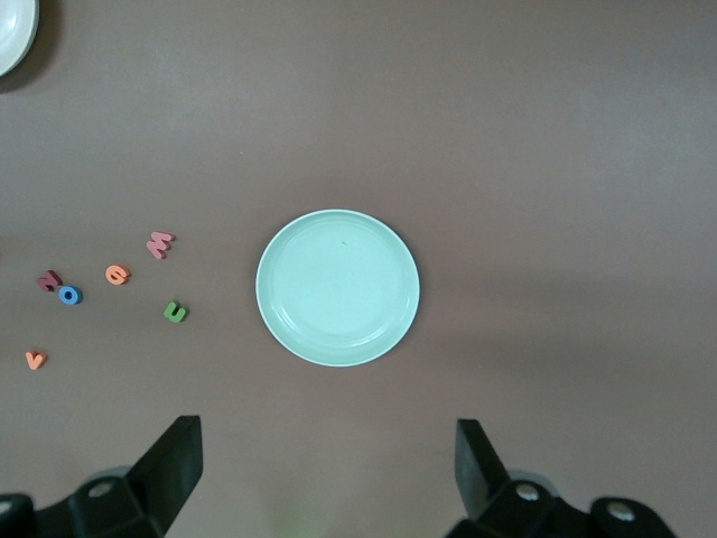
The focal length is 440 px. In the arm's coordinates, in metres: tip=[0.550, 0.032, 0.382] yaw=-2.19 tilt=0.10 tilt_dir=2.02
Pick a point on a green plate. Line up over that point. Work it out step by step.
Green plate: at (337, 287)
Going straight down, the gripper lands at: (365, 255)
Offset right in the image ≈ -0.035 m
Offset up in the image ≈ -0.041 m
Image right, in the arm's axes = (cos(yaw), sin(yaw)) = (cos(-2.19), sin(-2.19)) = (-0.580, -0.814)
Image up, in the arm's axes = (-sin(yaw), cos(yaw)) = (0.814, -0.580)
Move = offset right × image right + offset up × image up = -0.035 × (-0.580, -0.814) + (-0.041) × (0.814, -0.580) = (-0.013, 0.052) m
Goal = tip + move = (0.550, 0.032) + (-0.013, 0.052) = (0.537, 0.084) m
Length of the move = √((-0.013)² + 0.052²) = 0.054 m
Lined up before the move (within 0.02 m)? 0.054 ≥ 0.02, so no
